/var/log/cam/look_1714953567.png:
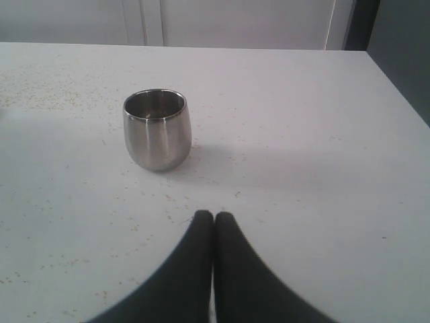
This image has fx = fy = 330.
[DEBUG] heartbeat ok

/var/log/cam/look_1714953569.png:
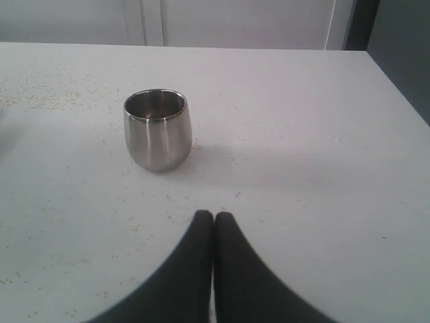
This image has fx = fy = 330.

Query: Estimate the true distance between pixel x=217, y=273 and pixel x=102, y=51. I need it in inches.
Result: They're about 27.2 inches apart.
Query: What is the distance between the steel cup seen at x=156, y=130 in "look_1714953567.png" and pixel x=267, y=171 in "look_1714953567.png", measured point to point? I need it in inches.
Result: Somewhere around 5.5 inches.
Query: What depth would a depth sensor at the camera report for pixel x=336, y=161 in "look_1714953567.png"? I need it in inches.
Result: Roughly 15.9 inches.
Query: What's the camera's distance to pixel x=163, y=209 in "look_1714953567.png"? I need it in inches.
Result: The camera is 13.6 inches from pixel x=163, y=209 in "look_1714953567.png".
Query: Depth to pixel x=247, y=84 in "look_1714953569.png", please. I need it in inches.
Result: Approximately 22.6 inches.
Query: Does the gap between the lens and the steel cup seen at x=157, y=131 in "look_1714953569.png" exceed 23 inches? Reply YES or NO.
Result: NO
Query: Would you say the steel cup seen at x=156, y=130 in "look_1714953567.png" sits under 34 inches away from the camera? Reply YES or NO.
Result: YES
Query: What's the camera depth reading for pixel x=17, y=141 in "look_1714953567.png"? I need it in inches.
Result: I'd estimate 17.5 inches.
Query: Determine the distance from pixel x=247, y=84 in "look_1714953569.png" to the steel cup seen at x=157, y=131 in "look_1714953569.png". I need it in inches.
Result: 10.6 inches
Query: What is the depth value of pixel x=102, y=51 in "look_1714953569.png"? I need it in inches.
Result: Its depth is about 27.6 inches.
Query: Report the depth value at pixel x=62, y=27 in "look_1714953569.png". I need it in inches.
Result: Roughly 33.7 inches.
